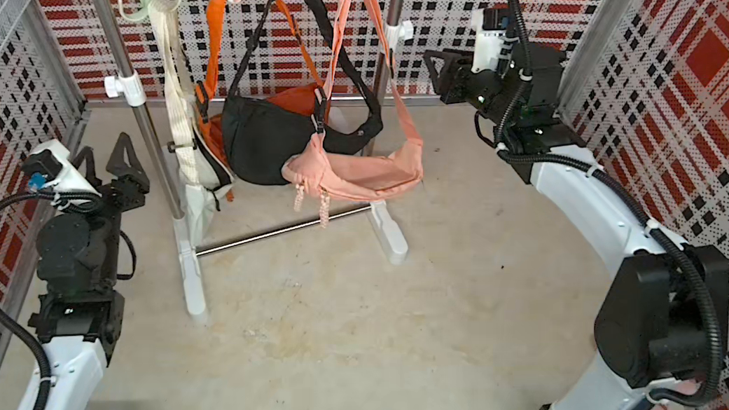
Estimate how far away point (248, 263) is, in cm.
96.5
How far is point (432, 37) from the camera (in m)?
1.17
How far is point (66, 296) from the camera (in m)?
0.59
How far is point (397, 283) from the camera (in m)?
0.94
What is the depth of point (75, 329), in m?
0.56
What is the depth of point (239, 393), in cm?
82.7
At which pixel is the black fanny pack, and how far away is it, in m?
(260, 139), 0.834 m
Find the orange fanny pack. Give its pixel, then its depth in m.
(212, 122), 0.834 m
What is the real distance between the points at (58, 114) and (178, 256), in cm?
52.8
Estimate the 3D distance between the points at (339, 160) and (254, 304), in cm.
30.2
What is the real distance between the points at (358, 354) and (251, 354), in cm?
18.0
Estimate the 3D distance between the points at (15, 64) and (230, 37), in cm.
44.0
